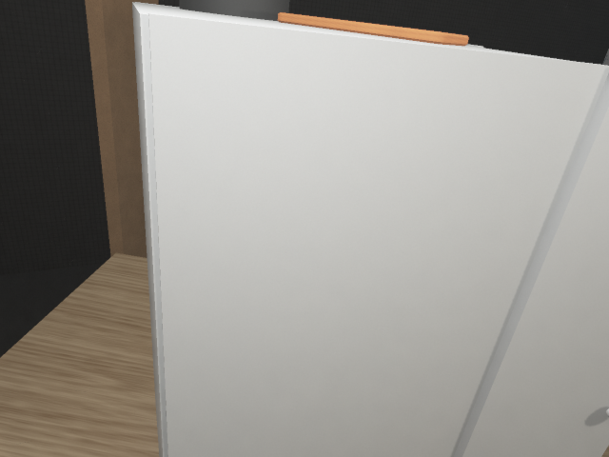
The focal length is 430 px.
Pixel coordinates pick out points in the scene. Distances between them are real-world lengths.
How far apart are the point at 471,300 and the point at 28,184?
2.365 metres

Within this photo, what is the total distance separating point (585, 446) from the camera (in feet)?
1.568

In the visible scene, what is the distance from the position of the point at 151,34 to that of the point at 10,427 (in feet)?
2.621

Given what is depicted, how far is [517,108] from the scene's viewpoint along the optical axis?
0.271 m

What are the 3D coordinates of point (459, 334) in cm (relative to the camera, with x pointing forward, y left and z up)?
(35.9, -13.0, -8.9)

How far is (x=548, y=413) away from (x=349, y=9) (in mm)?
2441

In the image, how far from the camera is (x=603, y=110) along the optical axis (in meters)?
0.288

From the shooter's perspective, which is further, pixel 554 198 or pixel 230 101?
pixel 554 198

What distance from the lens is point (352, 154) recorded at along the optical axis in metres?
0.245

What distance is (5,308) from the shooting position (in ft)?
6.728

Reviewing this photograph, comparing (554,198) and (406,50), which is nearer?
(406,50)

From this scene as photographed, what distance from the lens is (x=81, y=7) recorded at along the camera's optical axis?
190.8 cm

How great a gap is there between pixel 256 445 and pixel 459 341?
0.186 meters

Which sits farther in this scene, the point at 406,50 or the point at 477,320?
the point at 477,320

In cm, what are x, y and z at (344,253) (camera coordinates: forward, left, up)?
(27.6, -2.6, -1.6)

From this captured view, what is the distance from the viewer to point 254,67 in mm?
205

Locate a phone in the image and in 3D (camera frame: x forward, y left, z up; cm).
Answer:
[375, 29], at (33.0, -5.5, 15.3)

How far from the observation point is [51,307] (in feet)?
6.890
